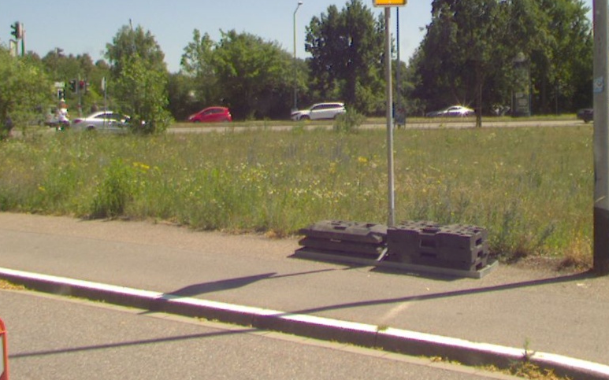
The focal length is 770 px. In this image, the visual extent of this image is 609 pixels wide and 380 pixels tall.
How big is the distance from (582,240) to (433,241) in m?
1.33

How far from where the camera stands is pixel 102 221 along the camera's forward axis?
31.9ft

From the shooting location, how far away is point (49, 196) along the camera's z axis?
1103 centimetres

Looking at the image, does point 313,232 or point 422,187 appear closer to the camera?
point 313,232

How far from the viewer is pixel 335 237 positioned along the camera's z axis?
7256 mm

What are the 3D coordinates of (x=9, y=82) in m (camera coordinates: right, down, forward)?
(-10.28, -3.66, 27.35)

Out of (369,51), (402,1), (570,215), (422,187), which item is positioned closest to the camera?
(402,1)

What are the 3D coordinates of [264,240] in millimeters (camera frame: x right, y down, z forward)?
(-418, 503, 8265)

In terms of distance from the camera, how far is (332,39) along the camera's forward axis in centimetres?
7009

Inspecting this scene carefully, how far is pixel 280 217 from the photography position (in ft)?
28.9

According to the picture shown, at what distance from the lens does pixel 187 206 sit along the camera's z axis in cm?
977

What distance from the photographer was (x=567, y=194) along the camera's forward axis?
11.7 metres

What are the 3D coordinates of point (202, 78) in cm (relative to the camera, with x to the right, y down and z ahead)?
(-919, -975, 6968)

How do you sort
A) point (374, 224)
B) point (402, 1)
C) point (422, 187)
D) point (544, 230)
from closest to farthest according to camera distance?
point (402, 1) < point (544, 230) < point (374, 224) < point (422, 187)

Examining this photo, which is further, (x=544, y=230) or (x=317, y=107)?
(x=317, y=107)

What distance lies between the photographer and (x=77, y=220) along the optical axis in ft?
32.5

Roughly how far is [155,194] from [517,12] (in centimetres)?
3719

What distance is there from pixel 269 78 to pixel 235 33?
6938 millimetres

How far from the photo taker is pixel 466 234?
6.50 meters

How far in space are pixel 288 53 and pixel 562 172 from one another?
61394 mm

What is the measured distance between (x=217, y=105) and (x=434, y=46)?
32313 mm

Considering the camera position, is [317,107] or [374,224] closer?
[374,224]

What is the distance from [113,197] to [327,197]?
275 cm
